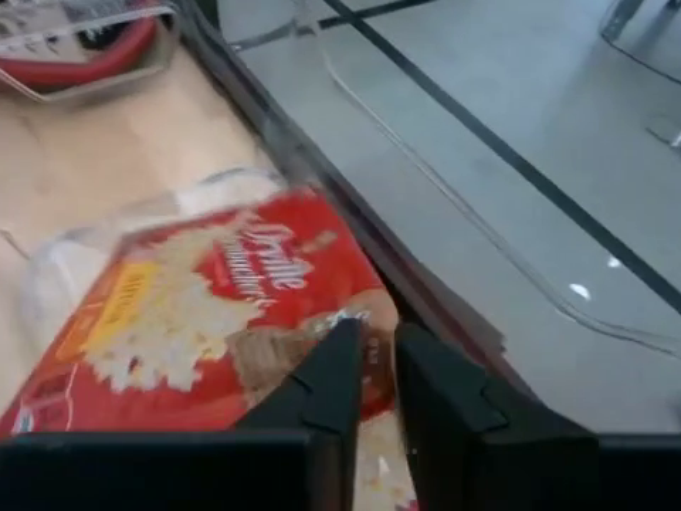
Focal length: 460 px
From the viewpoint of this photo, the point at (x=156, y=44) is 304 mm away.
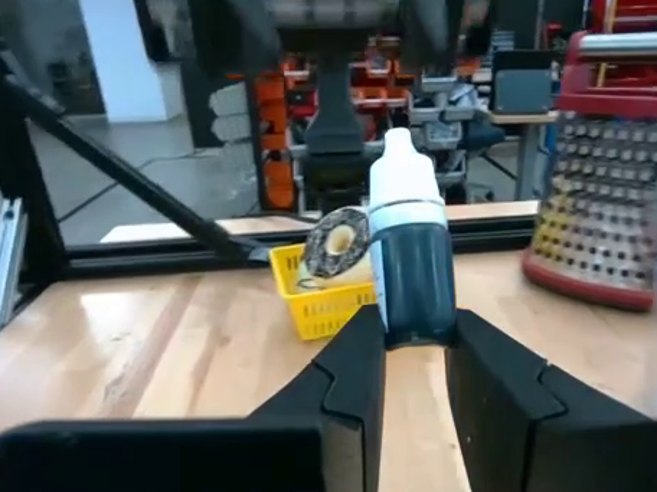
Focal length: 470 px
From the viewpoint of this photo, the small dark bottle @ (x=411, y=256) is 96 mm away.
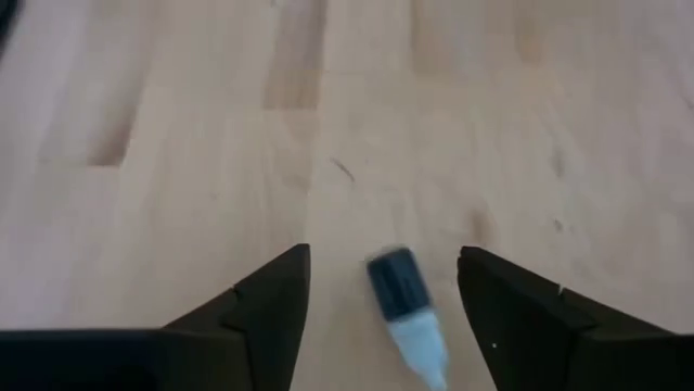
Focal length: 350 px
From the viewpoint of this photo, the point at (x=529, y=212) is 145 mm away.
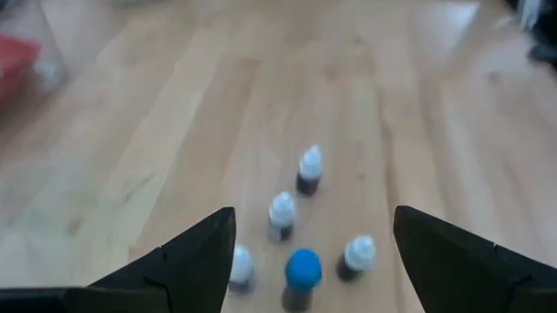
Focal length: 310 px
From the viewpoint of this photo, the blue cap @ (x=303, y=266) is 163 mm away.
